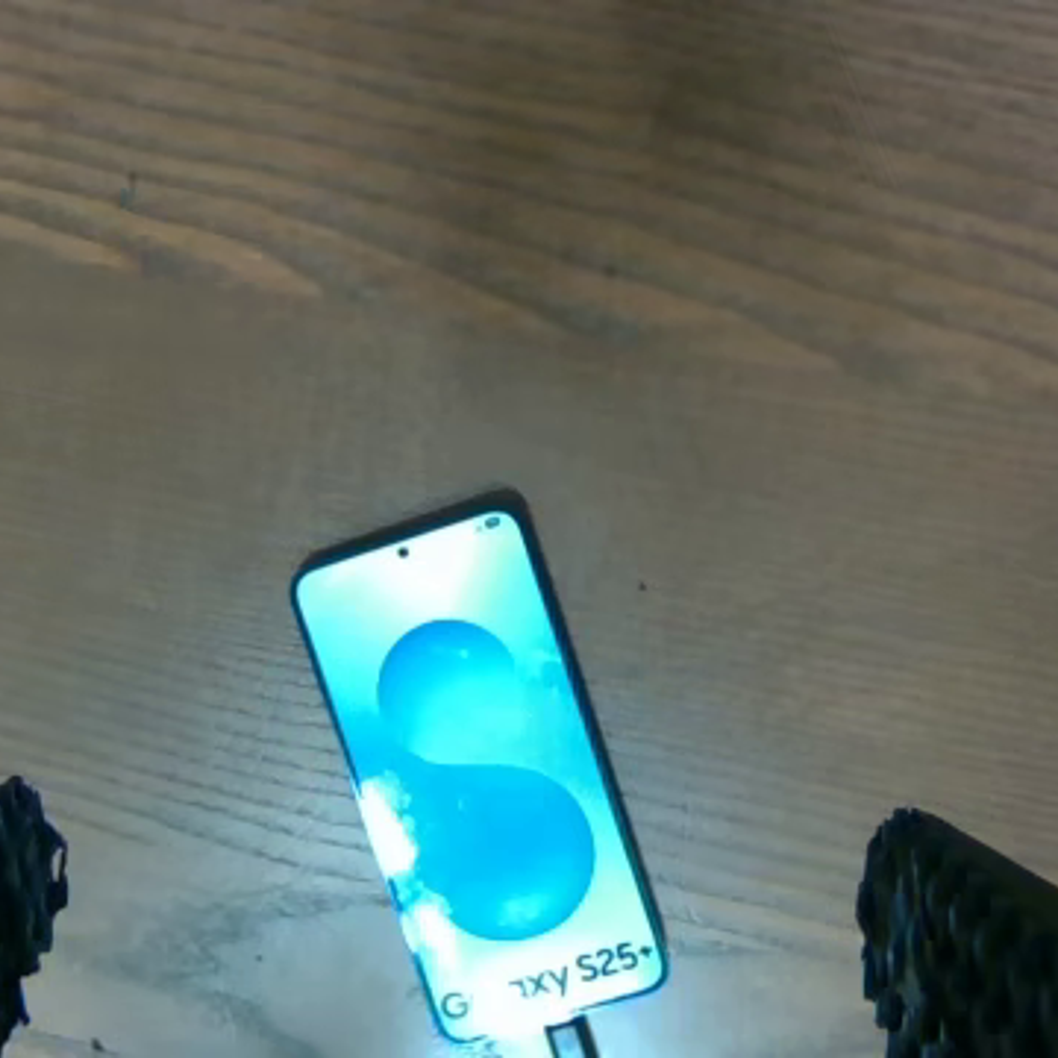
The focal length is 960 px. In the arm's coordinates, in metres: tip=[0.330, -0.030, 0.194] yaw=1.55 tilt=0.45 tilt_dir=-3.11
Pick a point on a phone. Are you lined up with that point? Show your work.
Phone: pixel (439, 645)
Where the gripper would land: (467, 634)
Error right in the picture ~ -0.008 m
Error up in the picture ~ -0.003 m
Picture right, in the arm's axes = (cos(yaw), sin(yaw)) = (cos(1.55), sin(1.55)) = (0.021, 1.000)
Picture up, in the arm's axes = (-sin(yaw), cos(yaw)) = (-1.000, 0.021)
Move = error right * picture right + error up * picture up = -0.008 * (0.021, 1.000) + (-0.003) * (-1.000, 0.021) = (0.003, -0.008) m
New position = tip + move = (0.330, -0.030) + (0.003, -0.008) = (0.333, -0.038) m
Distance to move = sqrt(0.003**2 + (-0.008)**2) = 0.009 m
Lined up (within 0.02 m)? 0.009 < 0.02, so yes
